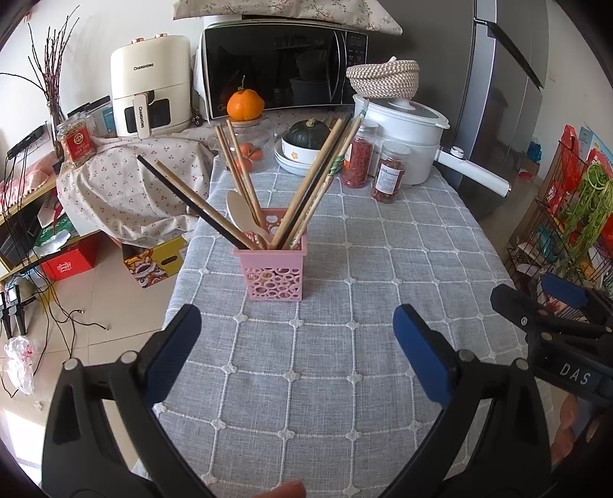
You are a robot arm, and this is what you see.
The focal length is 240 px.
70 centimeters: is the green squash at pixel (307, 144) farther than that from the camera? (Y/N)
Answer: N.
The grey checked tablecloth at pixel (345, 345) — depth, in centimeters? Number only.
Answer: 26.1
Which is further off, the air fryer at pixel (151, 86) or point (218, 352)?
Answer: air fryer at pixel (151, 86)
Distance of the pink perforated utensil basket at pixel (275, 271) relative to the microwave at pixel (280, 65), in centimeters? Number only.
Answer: 52.1
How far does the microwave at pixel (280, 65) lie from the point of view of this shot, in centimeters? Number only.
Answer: 47.4
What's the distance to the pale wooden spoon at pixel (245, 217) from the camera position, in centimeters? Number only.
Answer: 25.3
